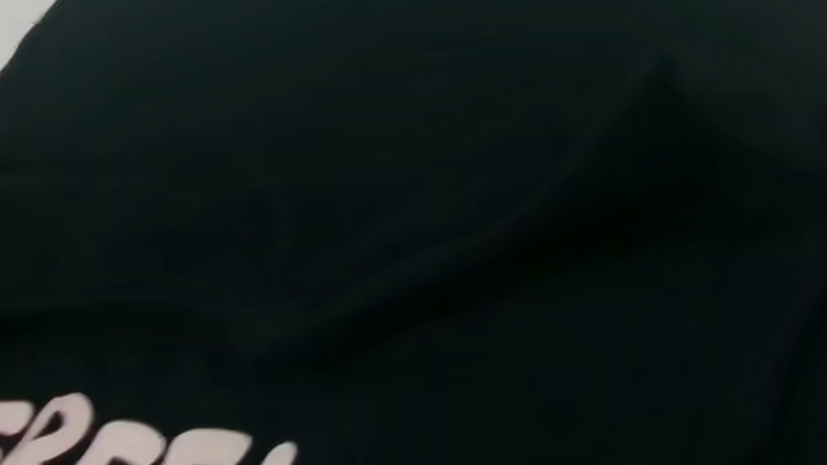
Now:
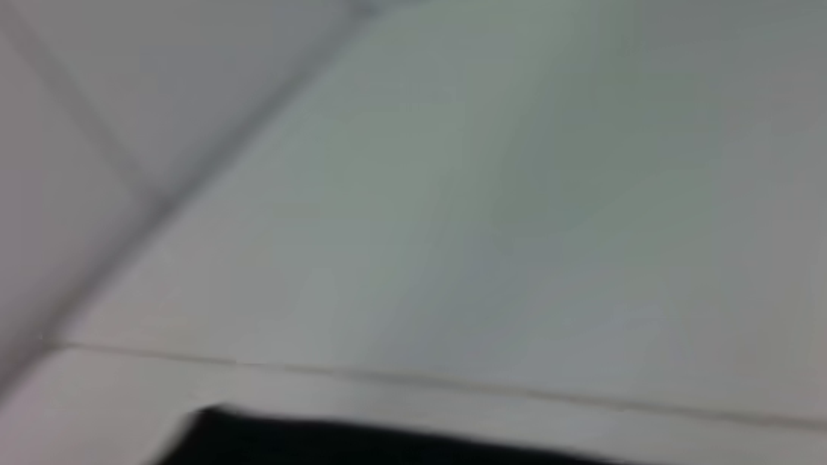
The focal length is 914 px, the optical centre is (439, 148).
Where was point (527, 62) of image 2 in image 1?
out of view
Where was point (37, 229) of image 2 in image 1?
out of view
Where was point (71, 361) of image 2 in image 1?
out of view
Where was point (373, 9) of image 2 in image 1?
out of view
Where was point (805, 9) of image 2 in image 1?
out of view
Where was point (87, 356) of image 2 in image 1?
out of view
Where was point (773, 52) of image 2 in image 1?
out of view
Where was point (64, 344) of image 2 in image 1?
out of view
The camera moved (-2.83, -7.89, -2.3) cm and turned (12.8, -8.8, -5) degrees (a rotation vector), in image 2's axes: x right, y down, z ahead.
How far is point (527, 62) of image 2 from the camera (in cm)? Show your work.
Match in image 1: out of view, so can't triangulate
Depth by eye ~ 84.1 cm
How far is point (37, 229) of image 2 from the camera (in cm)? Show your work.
Match in image 1: out of view, so can't triangulate
Depth by eye ~ 87.2 cm
